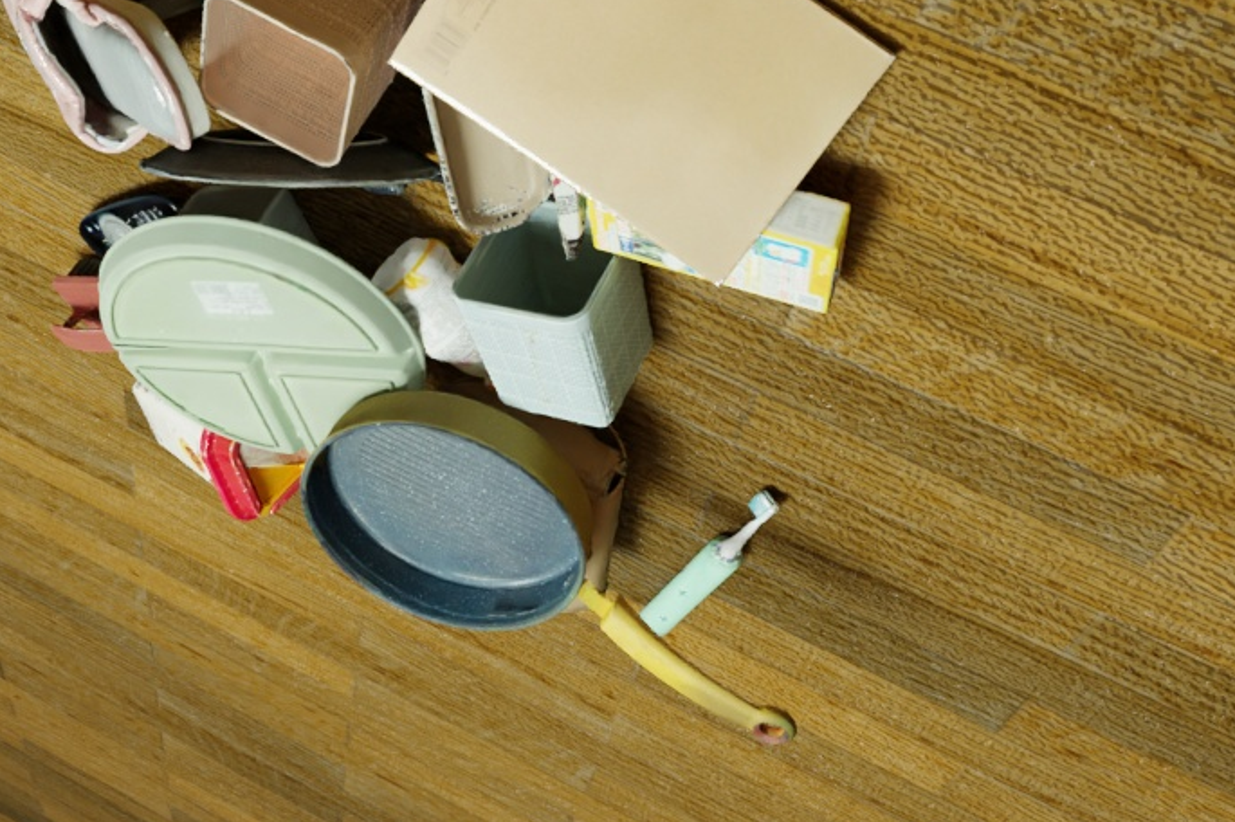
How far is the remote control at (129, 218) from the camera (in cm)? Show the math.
Opposite edges: (84, 242), (170, 195)
Actual size across the line of sight ≈ 7.2 cm
Size in the image = sqrt((170 - 84)^2 + (242 - 195)^2) = 98 px
Focal length ≈ 1650 px
Depth = focal length * actual size / size in the image = 1650 * 7.2 / 98 = 121.2 cm
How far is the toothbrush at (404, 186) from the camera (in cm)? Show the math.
Opposite edges: (356, 187), (573, 186)
Actual size across the line of sight ≈ 13.3 cm
Size in the image = sqrt((573 - 356)^2 + (187 - 186)^2) = 217 px
Depth = focal length * actual size / size in the image = 1650 * 13.3 / 217 = 101.1 cm
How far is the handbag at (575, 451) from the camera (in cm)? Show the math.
Opposite edges: (443, 369), (609, 582)
Actual size across the line of sight ≈ 19.2 cm
Size in the image = sqrt((609 - 443)^2 + (582 - 369)^2) = 270 px
Depth = focal length * actual size / size in the image = 1650 * 19.2 / 270 = 117.3 cm
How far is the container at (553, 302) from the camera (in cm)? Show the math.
Opposite edges: (549, 203), (549, 418)
Actual size across the line of sight ≈ 13.1 cm
Size in the image = 418 - 203 = 215 px
Depth = focal length * actual size / size in the image = 1650 * 13.1 / 215 = 100.5 cm
